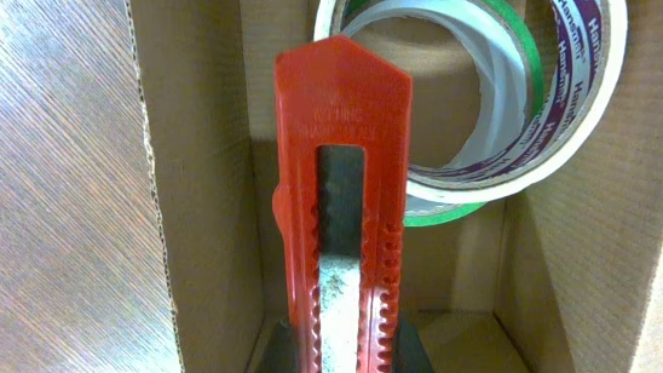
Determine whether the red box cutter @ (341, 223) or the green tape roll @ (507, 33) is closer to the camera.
The red box cutter
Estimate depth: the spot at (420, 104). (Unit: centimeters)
~19.1 centimeters
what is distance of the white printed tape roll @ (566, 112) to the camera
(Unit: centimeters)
~12.5 centimeters
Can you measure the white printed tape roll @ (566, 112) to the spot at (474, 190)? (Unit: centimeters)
~4.1 centimeters
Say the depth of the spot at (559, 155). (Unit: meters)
~0.116 meters
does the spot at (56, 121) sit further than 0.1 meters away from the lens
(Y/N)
Y
